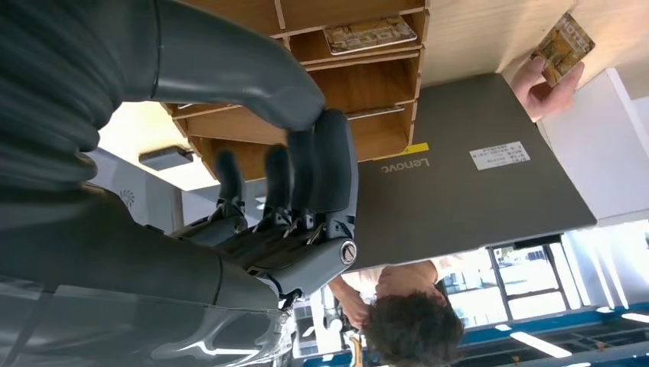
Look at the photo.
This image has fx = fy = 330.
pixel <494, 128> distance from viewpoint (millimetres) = 438
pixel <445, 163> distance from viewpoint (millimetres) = 421
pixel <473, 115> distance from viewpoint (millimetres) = 454
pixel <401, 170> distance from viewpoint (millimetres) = 422
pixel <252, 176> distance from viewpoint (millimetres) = 338
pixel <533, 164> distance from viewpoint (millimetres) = 406
